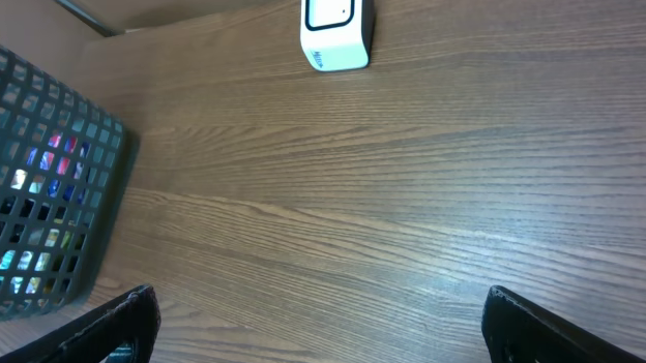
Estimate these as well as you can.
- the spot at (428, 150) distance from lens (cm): 40.0
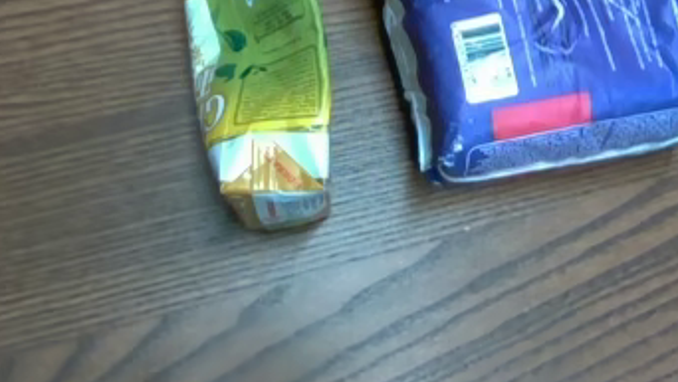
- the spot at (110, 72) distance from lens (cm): 28.5
